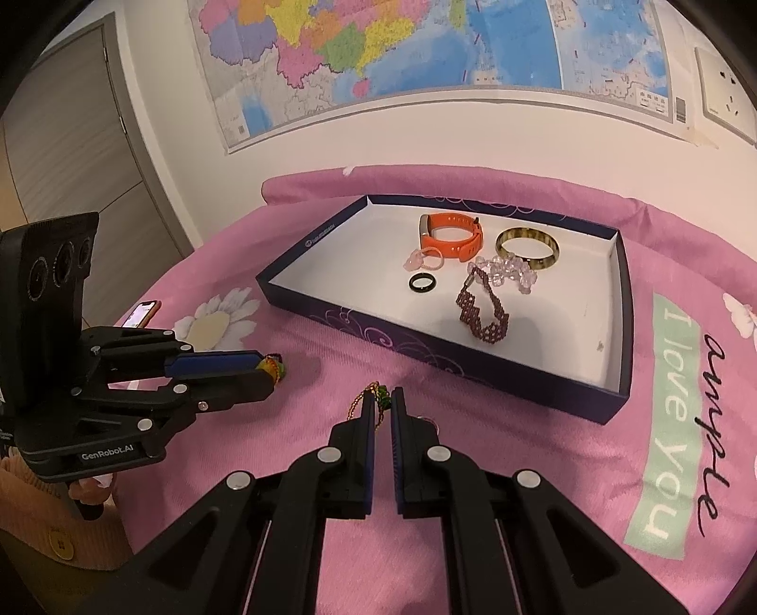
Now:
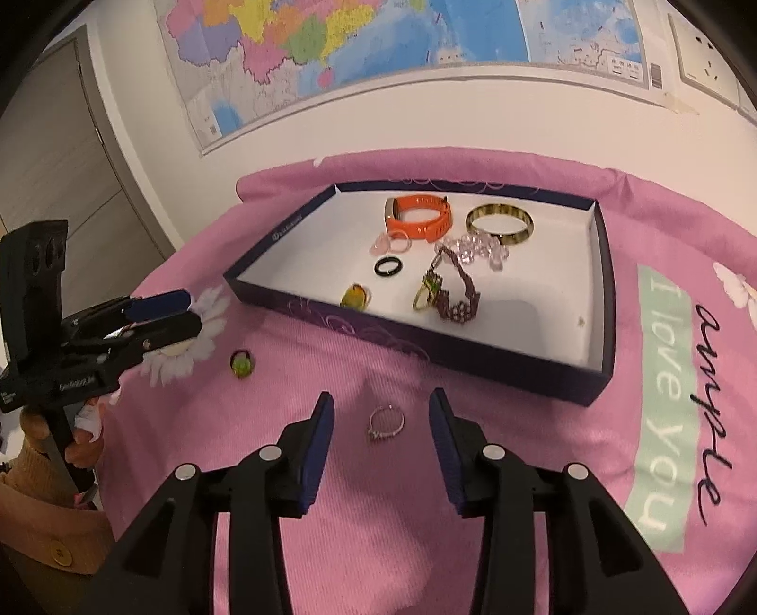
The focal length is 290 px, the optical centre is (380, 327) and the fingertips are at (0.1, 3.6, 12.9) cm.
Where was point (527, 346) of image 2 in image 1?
[552, 366]
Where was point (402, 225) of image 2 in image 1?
[437, 243]
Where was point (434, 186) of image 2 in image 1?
[466, 205]
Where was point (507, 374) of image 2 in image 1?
[535, 392]
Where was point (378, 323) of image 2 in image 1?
[417, 337]
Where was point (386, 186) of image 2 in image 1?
[418, 202]
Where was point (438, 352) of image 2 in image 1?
[472, 368]
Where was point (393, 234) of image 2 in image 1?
[427, 251]
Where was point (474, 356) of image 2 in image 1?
[504, 374]
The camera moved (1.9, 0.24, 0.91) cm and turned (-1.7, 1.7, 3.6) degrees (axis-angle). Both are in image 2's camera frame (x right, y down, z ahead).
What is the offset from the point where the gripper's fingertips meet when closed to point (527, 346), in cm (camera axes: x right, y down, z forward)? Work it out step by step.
In image 1: (552, 366)
Lens distortion: too large to triangulate
Depth by eye ~ 15.2 cm
Right of the camera ~ 8.5 cm
Down from the camera ~ 1.1 cm
Offset = (right, down, depth) - fingertips = (8.5, 1.1, 15.2) - (0.1, 3.6, 12.9) = (8.4, -2.5, 2.3) cm
Would closing now pinch that exact spot? no
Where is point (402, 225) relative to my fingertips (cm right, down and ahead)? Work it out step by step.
In image 1: (437, 243)
Lens distortion: small
Corrected for the turn = (437, 243) rotated by (1.7, -1.7, -3.6) degrees = (423, 231)
Shift in x = 423 - 402 = 21 px
Pixels from centre = 423 - 380 = 43 px
Depth = (focal length * move right - pixels from centre * move ahead) / shift = (290 * 1.9 - 43 * 0.91) / 21 = (551 - 39.13) / 21 = 511.87 / 21 = 24.4 cm
Right of the camera ~ 2.0 cm
Down from the camera ~ -9.0 cm
Offset = (right, down, depth) - fingertips = (2.0, -9.0, 24.4) - (0.1, 3.6, 12.9) = (1.9, -12.6, 11.5) cm
Would closing now pinch that exact spot? no
